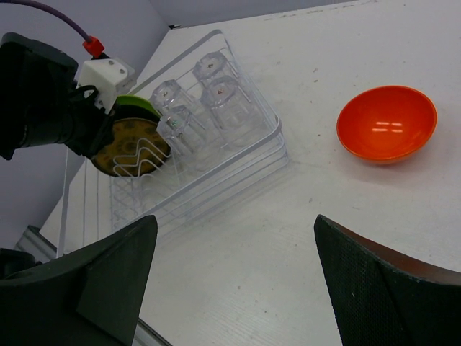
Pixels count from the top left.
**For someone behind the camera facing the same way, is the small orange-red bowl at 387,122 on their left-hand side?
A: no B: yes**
A

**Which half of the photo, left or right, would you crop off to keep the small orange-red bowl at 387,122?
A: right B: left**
B

